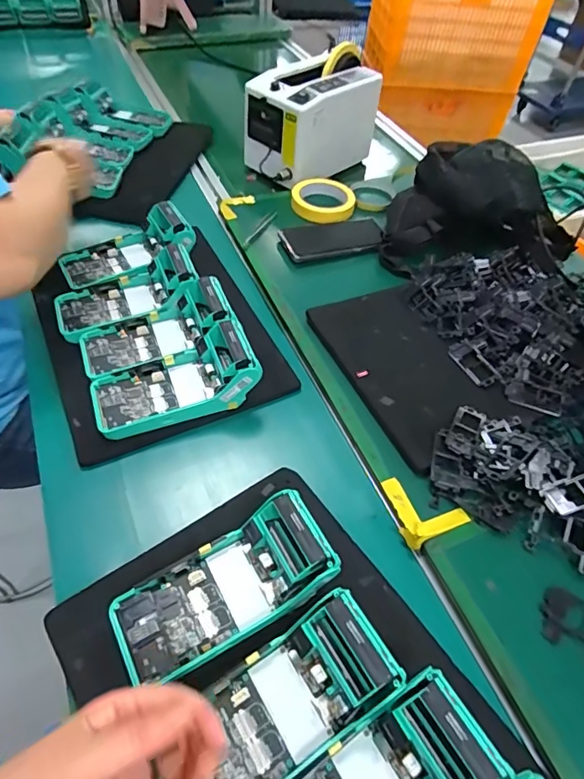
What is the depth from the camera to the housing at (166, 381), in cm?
49.6
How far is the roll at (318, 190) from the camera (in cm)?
76.2
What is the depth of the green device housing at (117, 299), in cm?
57.4
